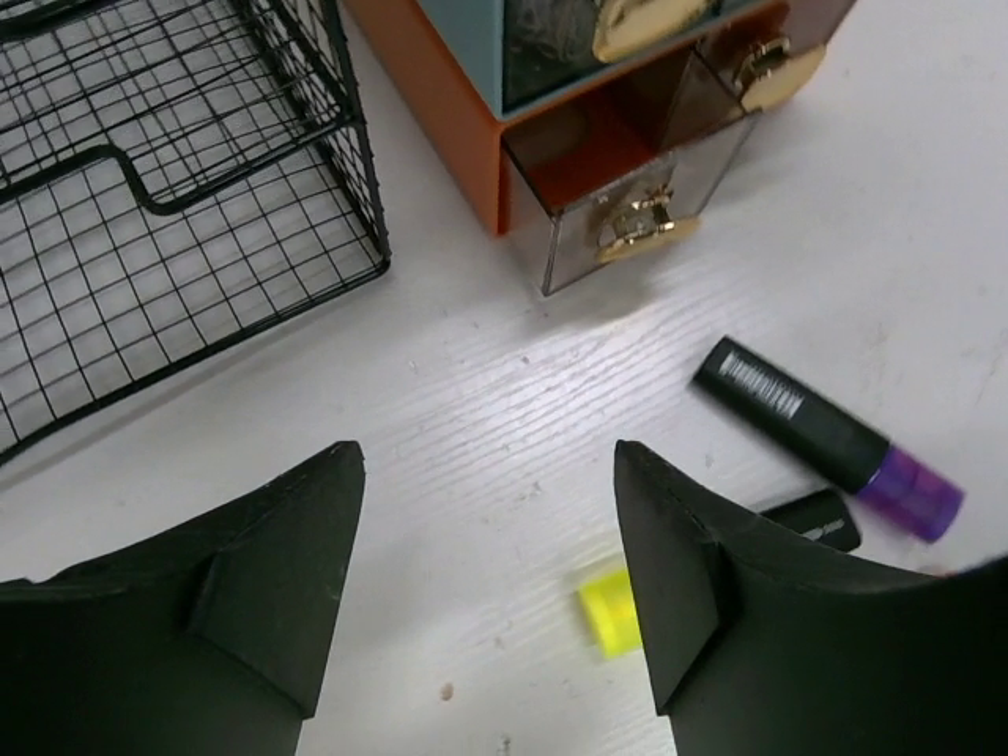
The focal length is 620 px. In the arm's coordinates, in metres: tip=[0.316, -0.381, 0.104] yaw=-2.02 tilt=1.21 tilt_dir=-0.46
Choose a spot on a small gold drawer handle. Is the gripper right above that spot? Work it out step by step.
Small gold drawer handle: pixel (641, 227)
Where the gripper would land: (489, 504)
Error right in the image ≈ 0.055 m
Error up in the image ≈ 0.092 m
Image right, in the arm's axes = (cos(yaw), sin(yaw)) = (cos(-2.02), sin(-2.02)) = (-0.434, -0.901)
Image up, in the arm's axes = (-sin(yaw), cos(yaw)) = (0.901, -0.434)
Move = error right × image right + error up × image up = 0.055 × (-0.434, -0.901) + 0.092 × (0.901, -0.434) = (0.059, -0.089) m
New position = tip + move = (0.316, -0.381) + (0.059, -0.089) = (0.375, -0.470) m
Distance to move = √(0.059² + (-0.089)²) = 0.107 m
Lined up (within 0.02 m)? 0.107 ≥ 0.02, so no
